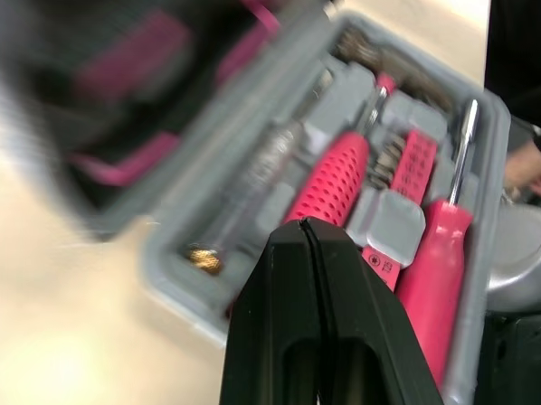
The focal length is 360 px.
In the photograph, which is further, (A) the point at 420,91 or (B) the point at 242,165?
(A) the point at 420,91

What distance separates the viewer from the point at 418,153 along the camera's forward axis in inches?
6.96

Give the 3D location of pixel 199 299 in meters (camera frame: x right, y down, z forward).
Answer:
(-0.022, 0.031, 0.112)

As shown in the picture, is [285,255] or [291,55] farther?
[291,55]

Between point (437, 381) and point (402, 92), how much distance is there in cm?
15.0

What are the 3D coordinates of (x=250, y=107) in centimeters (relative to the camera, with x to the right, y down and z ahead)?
(-0.9, -4.2, 15.9)

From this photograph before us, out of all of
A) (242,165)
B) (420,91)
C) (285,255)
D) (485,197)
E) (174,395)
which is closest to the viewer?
(285,255)

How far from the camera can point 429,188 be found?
0.17m

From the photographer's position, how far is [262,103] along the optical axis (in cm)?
16.1

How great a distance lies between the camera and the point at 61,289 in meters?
0.12

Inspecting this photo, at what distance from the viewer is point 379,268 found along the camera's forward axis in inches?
5.51

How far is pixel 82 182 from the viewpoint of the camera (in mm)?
98

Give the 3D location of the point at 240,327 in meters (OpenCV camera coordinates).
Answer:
(-0.005, 0.022, 0.063)

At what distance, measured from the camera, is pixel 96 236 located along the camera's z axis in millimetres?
111

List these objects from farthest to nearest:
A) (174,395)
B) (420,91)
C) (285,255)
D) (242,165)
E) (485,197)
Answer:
(420,91)
(485,197)
(242,165)
(174,395)
(285,255)

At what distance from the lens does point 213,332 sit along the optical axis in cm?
11.0

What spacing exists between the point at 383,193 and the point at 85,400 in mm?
135

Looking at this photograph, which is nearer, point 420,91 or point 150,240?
point 150,240

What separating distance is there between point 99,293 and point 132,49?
0.08 meters

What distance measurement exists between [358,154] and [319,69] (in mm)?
57

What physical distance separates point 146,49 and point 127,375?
0.338 feet

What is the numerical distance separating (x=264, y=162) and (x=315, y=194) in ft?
0.08

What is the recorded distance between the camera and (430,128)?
18.8 centimetres
